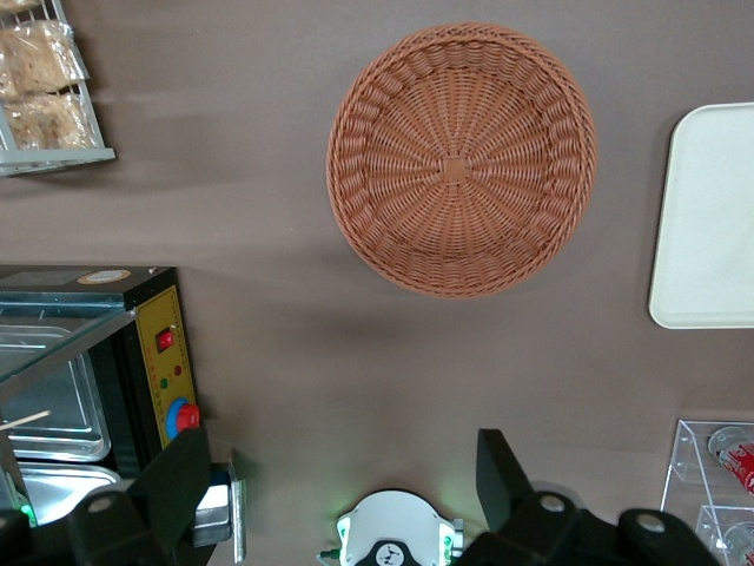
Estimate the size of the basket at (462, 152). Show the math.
Physical span ≈ 29.1 cm
Edge pixels: (399, 284), (523, 35)
Apparent span = √((523 − 399)² + (284 − 35)²) = 278 px
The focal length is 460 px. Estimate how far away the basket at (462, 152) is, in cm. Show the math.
Depth = focal length × physical span / apparent span = 460 × 29.1 / 278 = 48.2 cm
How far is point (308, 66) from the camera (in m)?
0.54
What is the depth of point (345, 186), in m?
0.53
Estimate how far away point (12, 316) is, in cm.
54.7
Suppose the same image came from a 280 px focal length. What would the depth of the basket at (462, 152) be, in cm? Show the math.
Depth = focal length × physical span / apparent span = 280 × 29.1 / 278 = 29.3 cm
